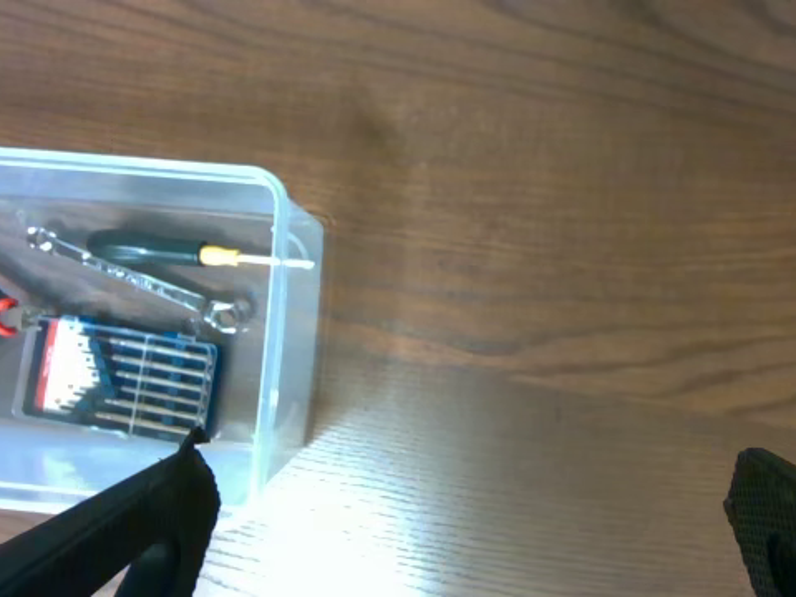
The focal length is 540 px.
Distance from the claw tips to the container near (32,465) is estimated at 15.7 inches.
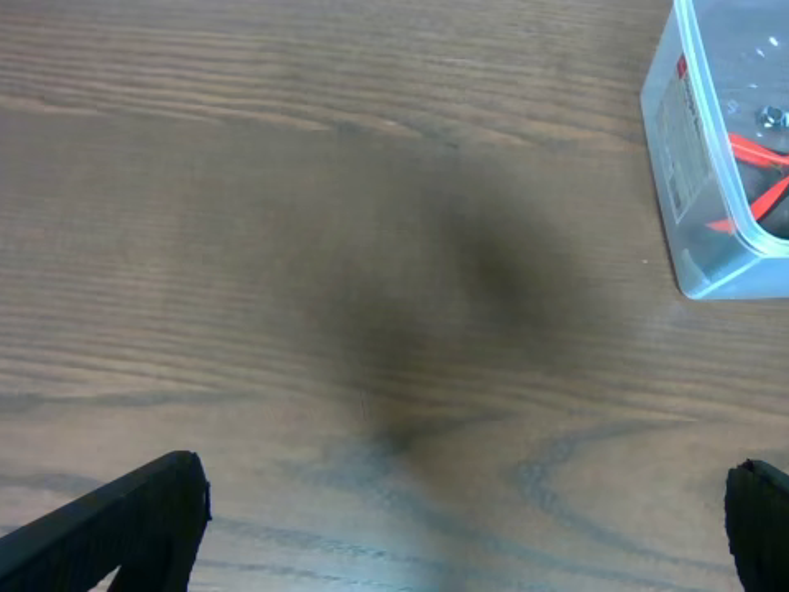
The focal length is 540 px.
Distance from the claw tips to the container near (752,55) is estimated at 16.9 inches.
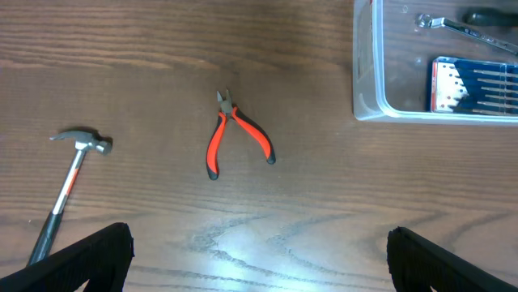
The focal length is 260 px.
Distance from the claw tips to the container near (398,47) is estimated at 13.5 inches.
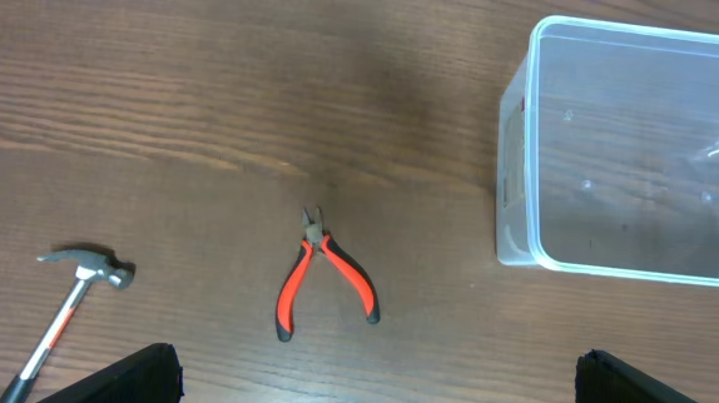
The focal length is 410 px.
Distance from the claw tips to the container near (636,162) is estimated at 15.4 inches.
